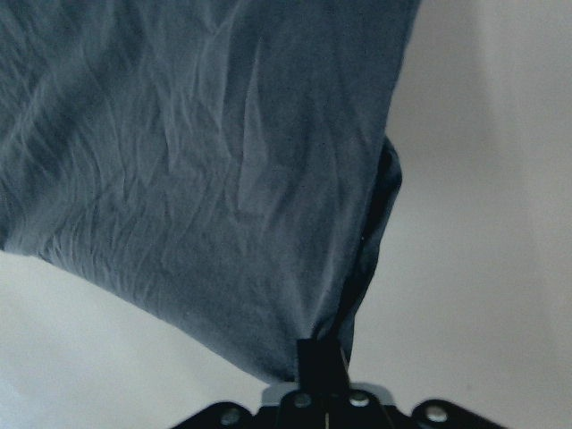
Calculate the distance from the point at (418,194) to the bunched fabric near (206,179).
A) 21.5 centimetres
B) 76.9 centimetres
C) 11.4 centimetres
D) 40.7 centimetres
C
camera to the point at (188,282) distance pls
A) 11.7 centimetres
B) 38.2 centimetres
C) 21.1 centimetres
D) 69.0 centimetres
C
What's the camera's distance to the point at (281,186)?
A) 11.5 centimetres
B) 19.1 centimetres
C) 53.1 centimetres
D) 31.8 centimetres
B
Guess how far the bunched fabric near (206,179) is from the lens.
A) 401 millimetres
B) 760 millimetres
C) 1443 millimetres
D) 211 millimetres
D
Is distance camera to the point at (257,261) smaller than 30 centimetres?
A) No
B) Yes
B
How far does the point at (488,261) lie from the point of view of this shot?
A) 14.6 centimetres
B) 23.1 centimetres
B
